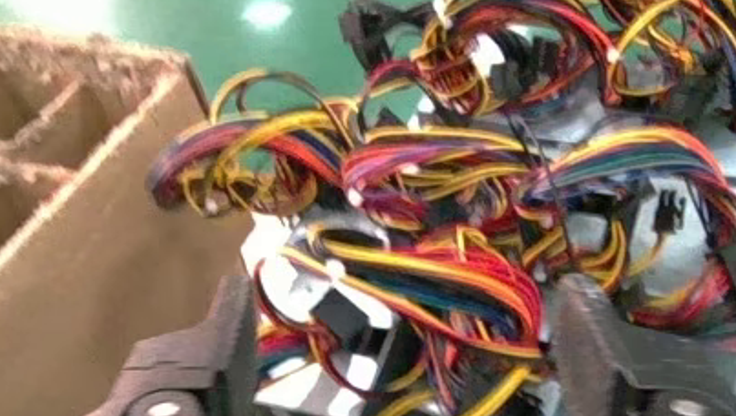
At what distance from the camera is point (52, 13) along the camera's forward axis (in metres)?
2.409

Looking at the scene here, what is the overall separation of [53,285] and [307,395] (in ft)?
0.520

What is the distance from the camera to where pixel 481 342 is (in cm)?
30.9

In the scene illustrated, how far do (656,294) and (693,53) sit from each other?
0.160m

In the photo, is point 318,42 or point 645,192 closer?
point 645,192

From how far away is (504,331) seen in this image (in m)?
0.310

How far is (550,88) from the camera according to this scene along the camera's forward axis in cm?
48.0

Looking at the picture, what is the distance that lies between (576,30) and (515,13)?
0.115 feet

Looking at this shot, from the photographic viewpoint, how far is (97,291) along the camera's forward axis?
44.3 cm

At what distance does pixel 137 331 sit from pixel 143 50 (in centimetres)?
18.1

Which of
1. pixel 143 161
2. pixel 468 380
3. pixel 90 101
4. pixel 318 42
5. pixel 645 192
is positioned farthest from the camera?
pixel 318 42

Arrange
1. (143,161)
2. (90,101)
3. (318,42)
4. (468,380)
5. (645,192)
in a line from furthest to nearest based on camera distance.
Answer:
(318,42), (90,101), (143,161), (645,192), (468,380)

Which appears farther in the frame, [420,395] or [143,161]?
[143,161]

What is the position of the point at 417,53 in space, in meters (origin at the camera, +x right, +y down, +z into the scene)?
(0.026, -0.082, 0.441)

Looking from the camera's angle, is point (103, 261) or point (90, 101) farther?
point (90, 101)

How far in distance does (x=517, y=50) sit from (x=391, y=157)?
162 millimetres

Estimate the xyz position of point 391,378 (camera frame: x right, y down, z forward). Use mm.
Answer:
(11, 79, 361)

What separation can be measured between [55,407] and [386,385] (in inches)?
7.60

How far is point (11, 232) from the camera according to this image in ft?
1.626

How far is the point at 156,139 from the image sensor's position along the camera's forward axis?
1.561ft

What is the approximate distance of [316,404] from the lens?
1.145 ft

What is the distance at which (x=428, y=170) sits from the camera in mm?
396

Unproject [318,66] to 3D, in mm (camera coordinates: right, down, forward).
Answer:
(-131, -364, 2124)
